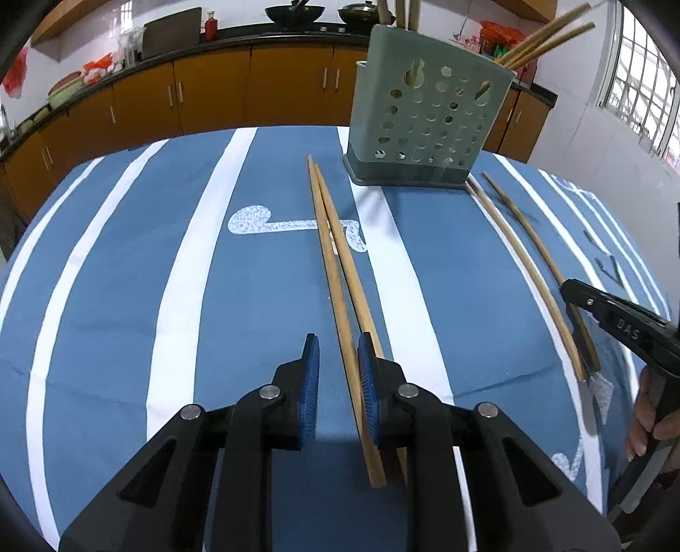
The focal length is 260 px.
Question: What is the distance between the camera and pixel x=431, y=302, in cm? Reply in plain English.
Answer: Pixel x=431, y=302 has a depth from the camera of 15.7cm.

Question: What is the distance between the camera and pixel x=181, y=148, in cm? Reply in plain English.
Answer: Pixel x=181, y=148 has a depth from the camera of 25.5cm.

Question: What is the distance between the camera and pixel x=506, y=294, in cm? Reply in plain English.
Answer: Pixel x=506, y=294 has a depth from the camera of 16.7cm.

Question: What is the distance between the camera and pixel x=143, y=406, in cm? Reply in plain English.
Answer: Pixel x=143, y=406 has a depth from the camera of 9.6cm.

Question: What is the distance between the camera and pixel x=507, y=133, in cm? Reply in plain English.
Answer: Pixel x=507, y=133 has a depth from the camera of 131.7cm.

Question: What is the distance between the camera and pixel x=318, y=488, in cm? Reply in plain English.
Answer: Pixel x=318, y=488 has a depth from the camera of 8.8cm.

